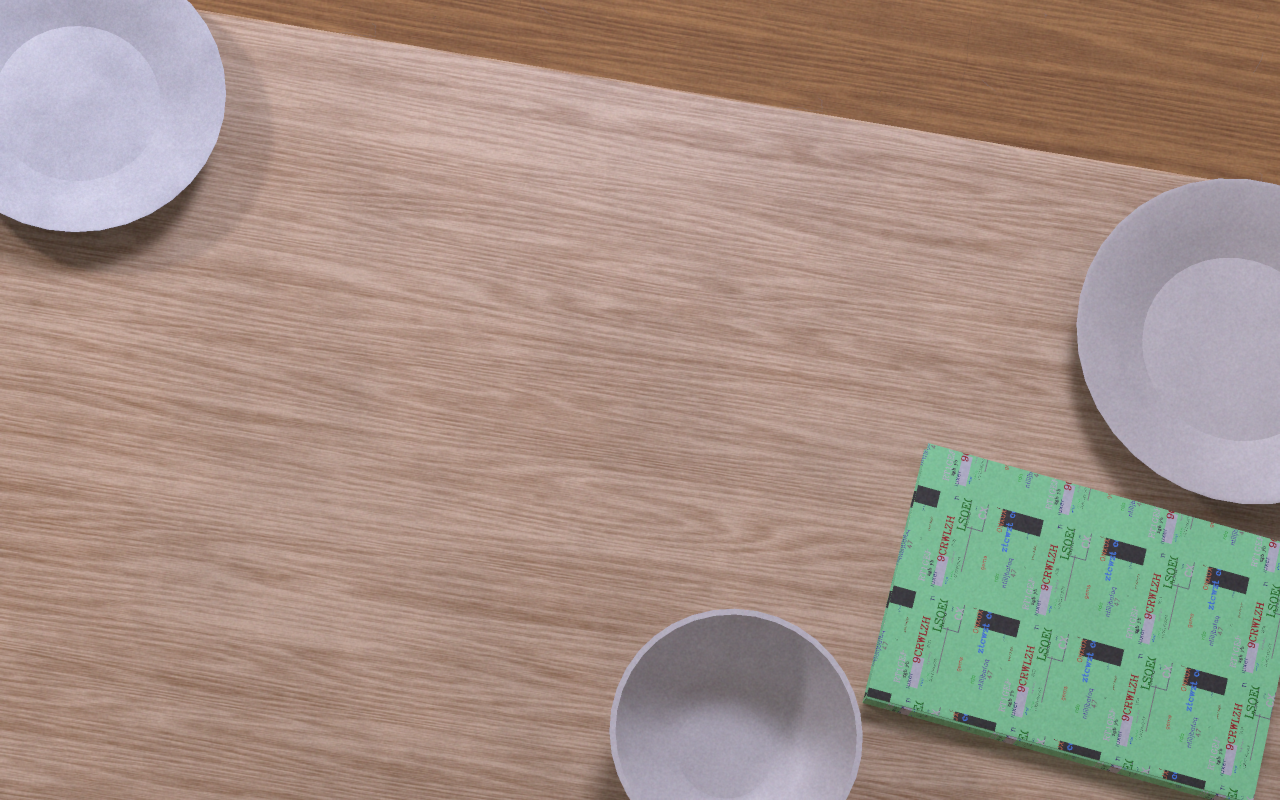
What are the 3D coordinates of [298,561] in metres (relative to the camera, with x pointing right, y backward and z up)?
(-0.175, -2.034, -0.083)

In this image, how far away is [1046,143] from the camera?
111.87 inches

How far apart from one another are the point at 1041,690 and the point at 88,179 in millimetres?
563

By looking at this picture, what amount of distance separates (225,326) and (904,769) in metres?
0.420

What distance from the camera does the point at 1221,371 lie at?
2.116 metres

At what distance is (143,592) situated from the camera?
2.020 metres

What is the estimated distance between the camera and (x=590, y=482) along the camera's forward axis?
6.770ft

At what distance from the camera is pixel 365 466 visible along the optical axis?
2052 mm

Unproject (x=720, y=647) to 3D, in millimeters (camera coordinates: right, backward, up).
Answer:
(41, -2025, -126)

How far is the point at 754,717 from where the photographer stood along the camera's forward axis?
2.033m

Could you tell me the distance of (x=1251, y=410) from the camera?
2.112 metres

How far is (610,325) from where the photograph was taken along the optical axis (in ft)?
6.855

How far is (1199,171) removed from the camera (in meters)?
2.849

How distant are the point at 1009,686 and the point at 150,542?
1.467 feet

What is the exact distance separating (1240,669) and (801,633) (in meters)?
0.238

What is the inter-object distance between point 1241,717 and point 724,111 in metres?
0.423

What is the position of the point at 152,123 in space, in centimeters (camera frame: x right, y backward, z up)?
(-25.7, -208.9, 14.6)

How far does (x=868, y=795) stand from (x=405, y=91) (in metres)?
0.447
